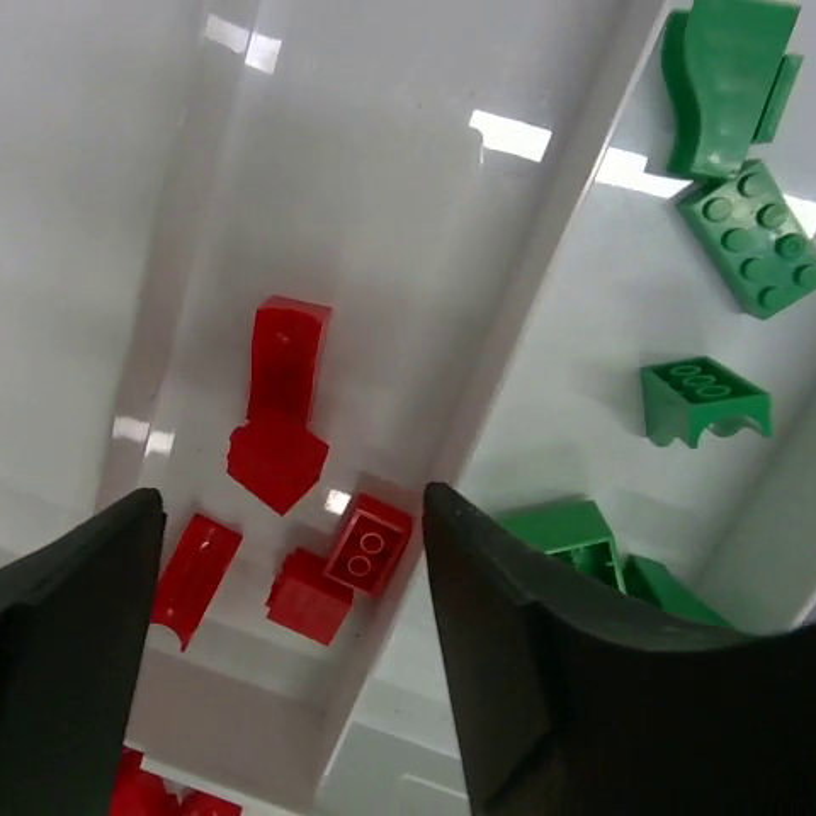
If this photo were flipped top-to-bottom, would the red lego at (310,604) be to the right or left of the green lego at (742,220)? Answer in JSON. Answer: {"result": "left"}
Should a gripper that must stay clear of the red lego at (310,604) avoid moving left from the green lego at (742,220), as seen by the camera? Answer in JSON. Answer: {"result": "yes"}
Trimming the picture strip by strip from its bottom, does the green lego at (742,220) survive longer than the red lego at (310,604)? Answer in JSON. Answer: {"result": "yes"}
